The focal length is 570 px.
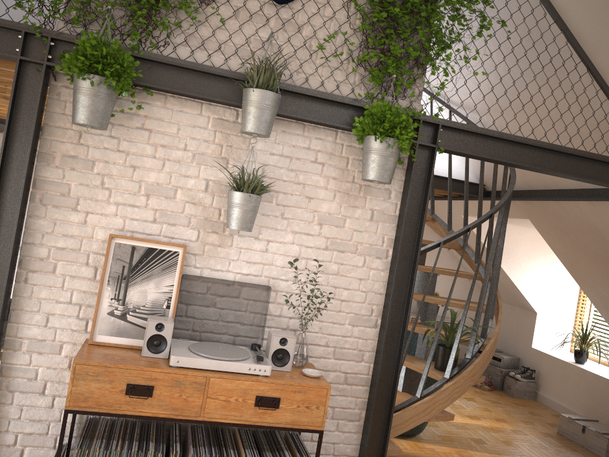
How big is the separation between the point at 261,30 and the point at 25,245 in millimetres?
1741

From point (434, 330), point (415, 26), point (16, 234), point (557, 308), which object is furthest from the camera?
point (557, 308)

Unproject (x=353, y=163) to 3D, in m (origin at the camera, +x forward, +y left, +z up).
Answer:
(3.43, -0.30, 0.39)

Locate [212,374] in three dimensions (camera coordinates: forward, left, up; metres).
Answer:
(2.85, 0.45, -0.72)

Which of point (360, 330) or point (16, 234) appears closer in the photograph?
point (16, 234)

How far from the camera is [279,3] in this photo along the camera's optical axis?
3215 millimetres

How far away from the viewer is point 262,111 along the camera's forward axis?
119 inches

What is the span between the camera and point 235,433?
3.27m

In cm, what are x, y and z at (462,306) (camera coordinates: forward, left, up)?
(460, -126, -62)

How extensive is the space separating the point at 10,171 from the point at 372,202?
6.56 ft

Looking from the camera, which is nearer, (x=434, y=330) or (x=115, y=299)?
(x=115, y=299)

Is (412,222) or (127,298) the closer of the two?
(127,298)

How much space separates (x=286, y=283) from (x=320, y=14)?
1.58 meters

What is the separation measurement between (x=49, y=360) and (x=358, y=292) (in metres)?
1.76

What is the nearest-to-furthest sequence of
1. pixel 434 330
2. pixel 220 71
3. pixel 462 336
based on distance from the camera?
pixel 220 71 < pixel 462 336 < pixel 434 330

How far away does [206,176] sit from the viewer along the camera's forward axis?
10.6 ft

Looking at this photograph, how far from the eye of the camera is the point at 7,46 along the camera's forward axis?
2.94 meters

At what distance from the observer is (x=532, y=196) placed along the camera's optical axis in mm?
5484

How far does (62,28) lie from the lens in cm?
301

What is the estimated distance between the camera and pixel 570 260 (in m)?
5.91

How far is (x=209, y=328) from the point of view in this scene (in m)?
3.25

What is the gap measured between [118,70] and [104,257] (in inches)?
39.5

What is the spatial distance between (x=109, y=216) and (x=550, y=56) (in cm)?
289
